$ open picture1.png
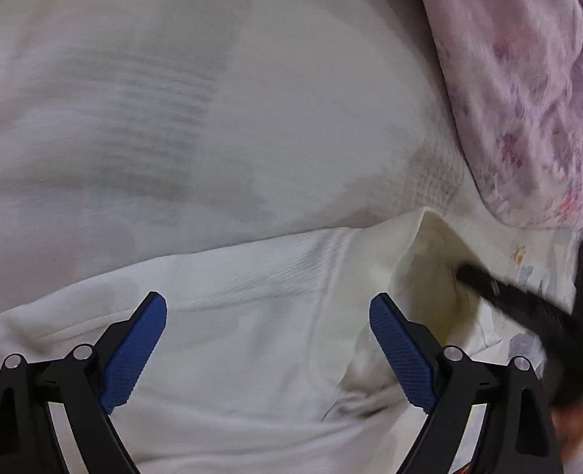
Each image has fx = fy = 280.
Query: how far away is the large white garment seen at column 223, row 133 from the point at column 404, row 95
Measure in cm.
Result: 14 cm
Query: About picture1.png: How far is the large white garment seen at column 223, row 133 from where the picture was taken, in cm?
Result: Roughly 14 cm.
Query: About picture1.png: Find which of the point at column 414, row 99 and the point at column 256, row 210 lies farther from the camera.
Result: The farther one is the point at column 414, row 99.
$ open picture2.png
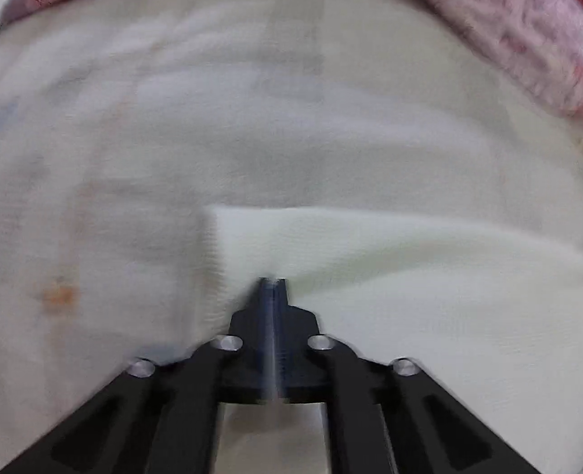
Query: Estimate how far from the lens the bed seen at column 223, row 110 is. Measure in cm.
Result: Depth: 17 cm.
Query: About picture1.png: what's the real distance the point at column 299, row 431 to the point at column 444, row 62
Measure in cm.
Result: roughly 35 cm
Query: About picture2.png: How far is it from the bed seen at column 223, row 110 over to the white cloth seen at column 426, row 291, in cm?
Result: They're about 17 cm apart.
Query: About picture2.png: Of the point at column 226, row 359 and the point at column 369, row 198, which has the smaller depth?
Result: Pretty sure it's the point at column 226, row 359.
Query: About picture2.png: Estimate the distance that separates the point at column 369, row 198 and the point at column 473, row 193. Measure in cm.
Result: 9 cm or so.
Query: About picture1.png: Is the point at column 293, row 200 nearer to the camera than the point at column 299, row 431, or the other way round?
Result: The nearer one is the point at column 293, row 200.
